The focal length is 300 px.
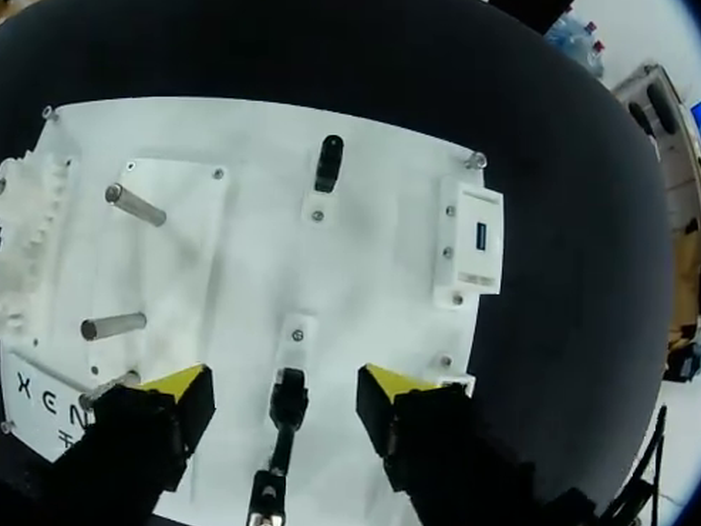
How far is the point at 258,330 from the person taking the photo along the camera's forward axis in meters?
0.129

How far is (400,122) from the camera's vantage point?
160 millimetres

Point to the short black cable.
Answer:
(286, 405)

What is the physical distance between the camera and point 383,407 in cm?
7.9

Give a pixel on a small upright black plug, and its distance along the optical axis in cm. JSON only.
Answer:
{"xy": [326, 162], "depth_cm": 10.5}

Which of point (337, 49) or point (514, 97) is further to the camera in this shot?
point (514, 97)

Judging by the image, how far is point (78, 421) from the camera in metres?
0.101

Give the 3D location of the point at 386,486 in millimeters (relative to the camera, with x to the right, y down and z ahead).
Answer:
(26, 123, 133)

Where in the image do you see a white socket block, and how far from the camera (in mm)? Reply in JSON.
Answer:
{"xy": [474, 236], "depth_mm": 131}

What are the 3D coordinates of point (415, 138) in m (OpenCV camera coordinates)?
(0.038, -0.068, 0.154)

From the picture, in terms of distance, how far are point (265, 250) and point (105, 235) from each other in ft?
0.285

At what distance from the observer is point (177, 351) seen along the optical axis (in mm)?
118

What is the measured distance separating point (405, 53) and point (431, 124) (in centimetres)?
6.0

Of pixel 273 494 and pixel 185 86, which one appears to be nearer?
pixel 273 494

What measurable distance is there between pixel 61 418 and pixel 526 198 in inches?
12.84

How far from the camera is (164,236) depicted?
0.122 metres

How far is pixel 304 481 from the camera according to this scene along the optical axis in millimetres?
126

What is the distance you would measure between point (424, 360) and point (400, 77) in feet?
0.545

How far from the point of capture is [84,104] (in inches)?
4.60
